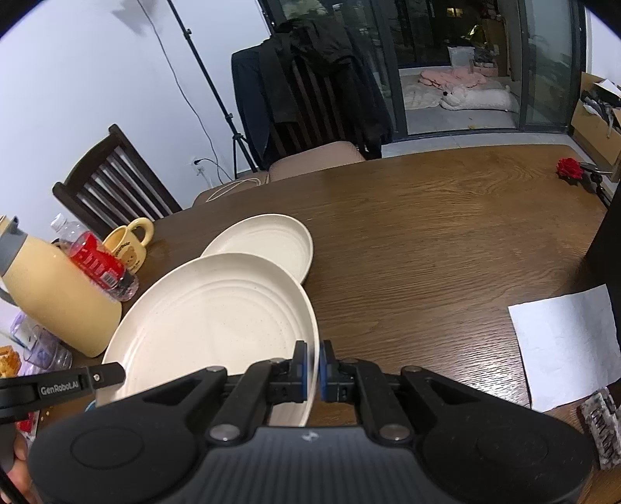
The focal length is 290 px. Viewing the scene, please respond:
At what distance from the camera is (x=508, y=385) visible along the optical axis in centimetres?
24.3

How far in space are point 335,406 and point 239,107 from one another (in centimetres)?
110.9

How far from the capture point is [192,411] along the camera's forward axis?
0.063 metres

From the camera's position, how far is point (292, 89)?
3.075ft

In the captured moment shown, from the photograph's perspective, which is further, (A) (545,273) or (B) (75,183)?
(B) (75,183)

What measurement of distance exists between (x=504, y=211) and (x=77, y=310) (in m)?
0.730

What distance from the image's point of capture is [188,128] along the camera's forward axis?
4.467ft

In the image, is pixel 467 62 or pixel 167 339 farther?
pixel 467 62

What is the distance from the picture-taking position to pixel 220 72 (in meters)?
1.210

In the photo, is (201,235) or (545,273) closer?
(545,273)

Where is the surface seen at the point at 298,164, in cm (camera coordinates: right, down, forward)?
(-5.1, -45.1, 106.6)

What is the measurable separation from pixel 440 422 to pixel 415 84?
333.8cm

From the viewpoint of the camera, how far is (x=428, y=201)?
1.392ft

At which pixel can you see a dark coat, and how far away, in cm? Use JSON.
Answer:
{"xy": [354, 84], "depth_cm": 87.8}

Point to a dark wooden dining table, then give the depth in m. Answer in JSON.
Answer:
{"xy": [446, 240], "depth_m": 0.372}

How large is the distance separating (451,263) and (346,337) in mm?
171

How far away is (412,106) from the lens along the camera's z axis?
7.108ft

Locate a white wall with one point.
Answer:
(96,78)

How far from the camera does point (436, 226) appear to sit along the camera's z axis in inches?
15.43

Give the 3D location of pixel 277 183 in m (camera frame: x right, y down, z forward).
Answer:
(-0.069, -0.196, 0.566)
